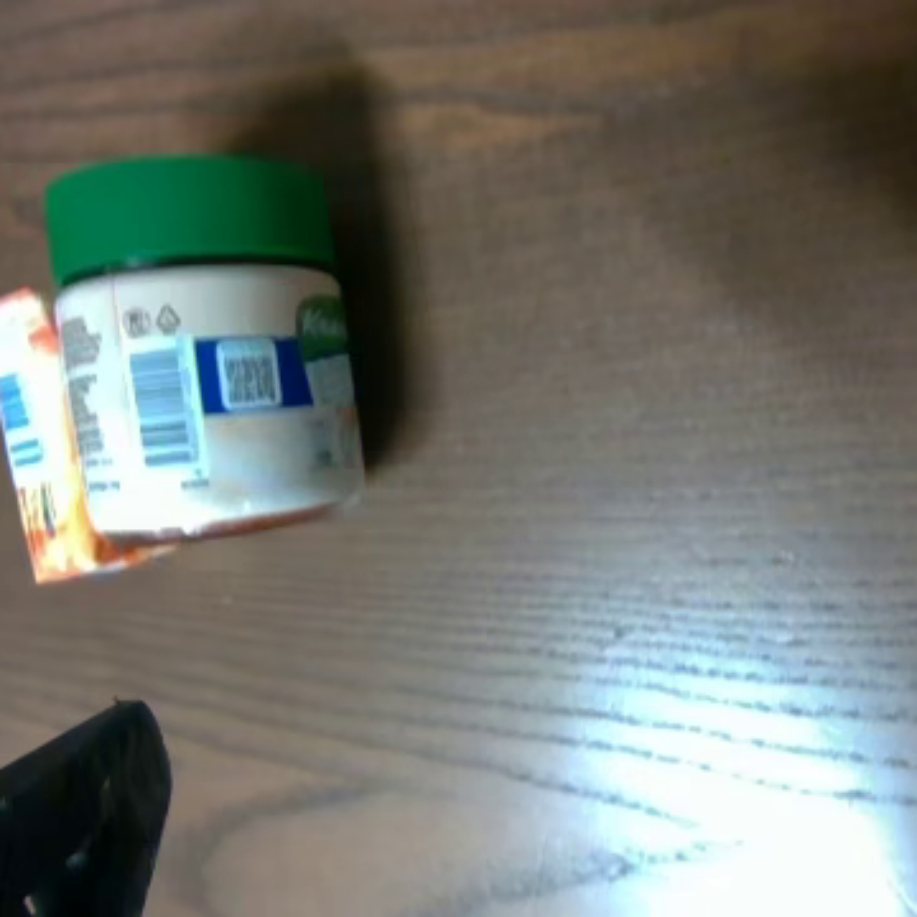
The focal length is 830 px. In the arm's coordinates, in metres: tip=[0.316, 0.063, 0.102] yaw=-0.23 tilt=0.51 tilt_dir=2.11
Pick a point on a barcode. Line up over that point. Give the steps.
Barcode: pixel (156, 373)
Spot straight below the gripper: (734, 567)
Offset right in the image ≈ -0.111 m
Offset up in the image ≈ 0.046 m
Image right, in the arm's axes = (cos(yaw), sin(yaw)) = (cos(-0.23), sin(-0.23)) = (0.974, -0.228)
Image up, in the arm's axes = (-sin(yaw), cos(yaw)) = (0.228, 0.974)
Move = offset right * image right + offset up * image up = -0.111 * (0.974, -0.228) + 0.046 * (0.228, 0.974) = (-0.098, 0.070) m
Target = tip + move = (0.316, 0.063) + (-0.098, 0.070) = (0.218, 0.133) m
Distance to move = sqrt((-0.098)^2 + 0.070^2) = 0.120 m
Lined up before moving (within 0.02 m)? 0.120 >= 0.02, so no
